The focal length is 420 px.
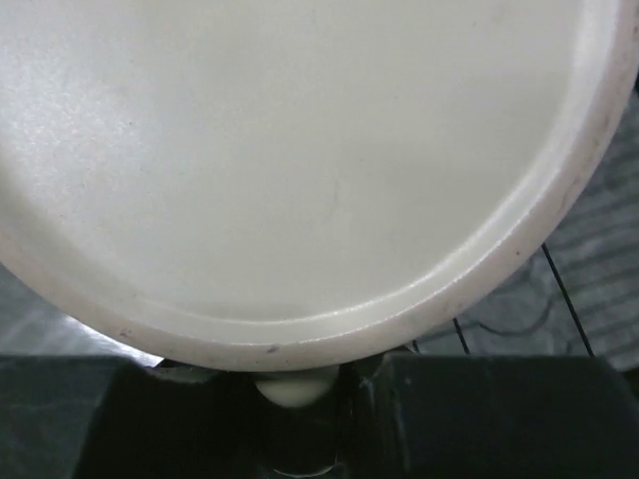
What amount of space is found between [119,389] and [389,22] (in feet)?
0.17

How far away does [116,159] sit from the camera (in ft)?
0.19

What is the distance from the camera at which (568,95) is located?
54mm

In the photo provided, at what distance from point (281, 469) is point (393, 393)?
2.09 inches

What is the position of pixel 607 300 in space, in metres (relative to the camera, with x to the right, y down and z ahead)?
(0.227, 0.048, 0.322)

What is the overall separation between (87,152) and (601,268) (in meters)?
0.38

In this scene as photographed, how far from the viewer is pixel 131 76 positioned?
58 mm

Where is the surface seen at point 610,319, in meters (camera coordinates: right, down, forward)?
(0.227, 0.062, 0.319)

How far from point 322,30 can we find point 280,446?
0.07 metres

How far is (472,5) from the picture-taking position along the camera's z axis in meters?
0.06

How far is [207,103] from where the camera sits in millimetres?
58

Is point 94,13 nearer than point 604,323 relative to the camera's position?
Yes

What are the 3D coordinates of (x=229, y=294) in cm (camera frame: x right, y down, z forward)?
(-1.3, 0.8, 5.8)

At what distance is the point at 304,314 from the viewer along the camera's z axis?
6.0cm

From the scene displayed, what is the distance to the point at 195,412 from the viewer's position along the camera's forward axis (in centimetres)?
3.6

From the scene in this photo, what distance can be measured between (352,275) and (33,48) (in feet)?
0.18

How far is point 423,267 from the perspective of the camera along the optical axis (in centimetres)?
5.8

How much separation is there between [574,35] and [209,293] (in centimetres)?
6.0

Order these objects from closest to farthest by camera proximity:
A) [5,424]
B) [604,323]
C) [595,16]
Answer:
1. [5,424]
2. [595,16]
3. [604,323]

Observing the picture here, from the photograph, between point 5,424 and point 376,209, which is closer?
point 5,424

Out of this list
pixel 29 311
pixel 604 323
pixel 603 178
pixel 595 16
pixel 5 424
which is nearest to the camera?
pixel 5 424

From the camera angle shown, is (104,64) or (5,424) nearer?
(5,424)

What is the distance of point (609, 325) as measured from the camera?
1.044 feet
